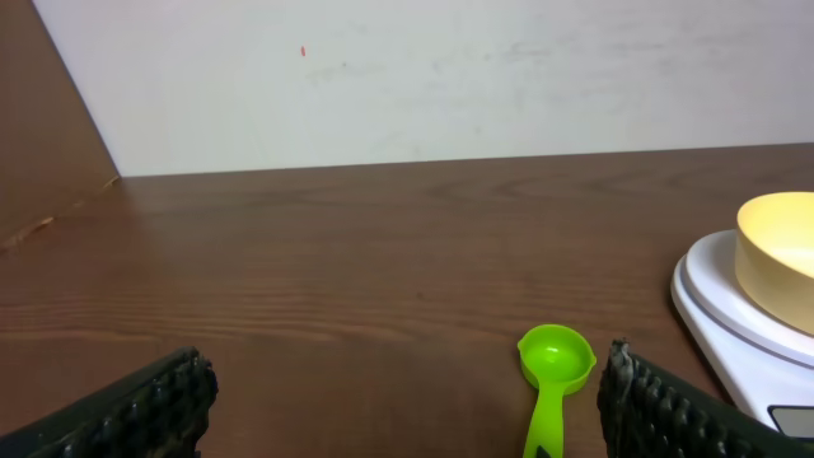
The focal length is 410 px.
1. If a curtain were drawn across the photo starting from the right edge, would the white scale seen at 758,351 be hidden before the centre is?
yes
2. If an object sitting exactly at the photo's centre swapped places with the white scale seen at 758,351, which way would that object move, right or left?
right
